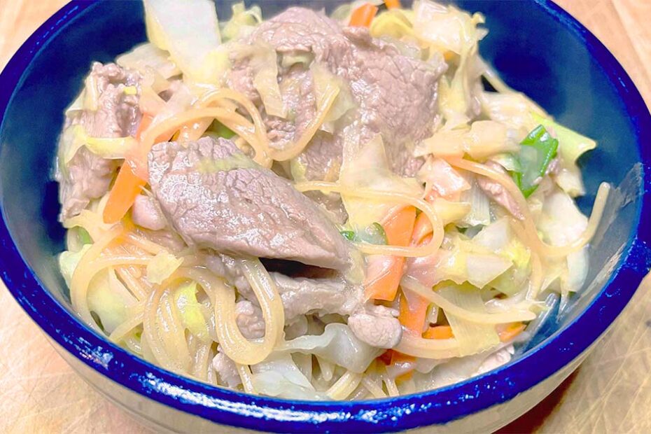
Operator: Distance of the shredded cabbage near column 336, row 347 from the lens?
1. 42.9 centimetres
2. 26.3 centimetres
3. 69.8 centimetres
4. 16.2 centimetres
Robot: 2
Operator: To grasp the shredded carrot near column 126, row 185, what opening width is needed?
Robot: 0.7 centimetres
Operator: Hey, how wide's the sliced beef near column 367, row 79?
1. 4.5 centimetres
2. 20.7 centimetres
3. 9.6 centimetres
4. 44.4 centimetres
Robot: 1
